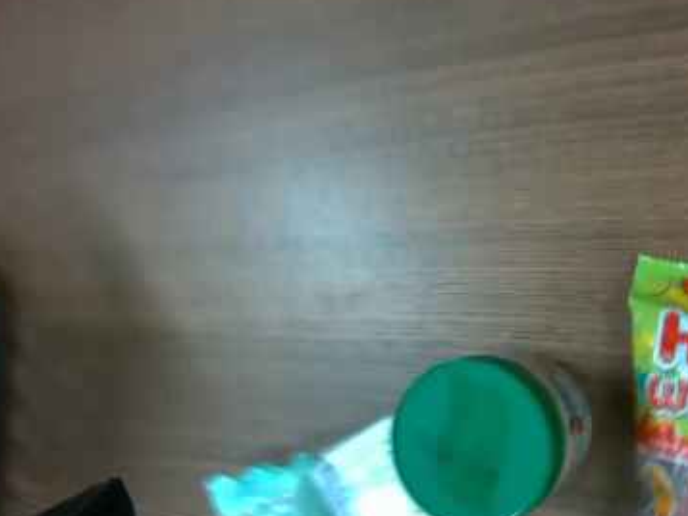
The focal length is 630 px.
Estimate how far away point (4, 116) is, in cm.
51.6
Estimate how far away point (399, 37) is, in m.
0.365
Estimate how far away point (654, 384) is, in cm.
26.4
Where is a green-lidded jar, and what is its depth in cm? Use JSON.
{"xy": [476, 445], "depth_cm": 23.6}
